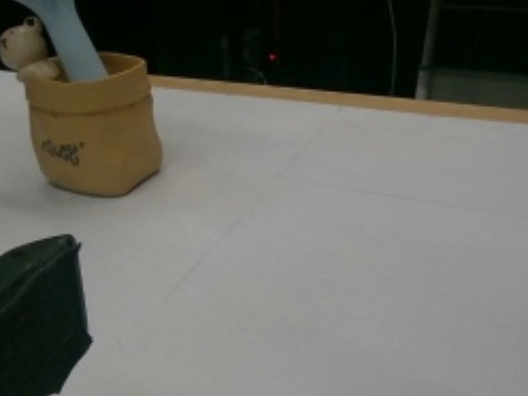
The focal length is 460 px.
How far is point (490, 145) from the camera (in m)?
0.34
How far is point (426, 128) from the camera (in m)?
0.38
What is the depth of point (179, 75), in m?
1.57
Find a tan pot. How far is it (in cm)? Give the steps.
Position in the image: (94, 139)
Edges: (33, 138), (153, 117)
Size in the image = √((153 - 33)² + (138 - 117)²) = 122 px
Actual size ≈ 7.7 cm
Distance = focal length · actual size / size in the image = 460 · 7.7 / 122 = 29.0 cm
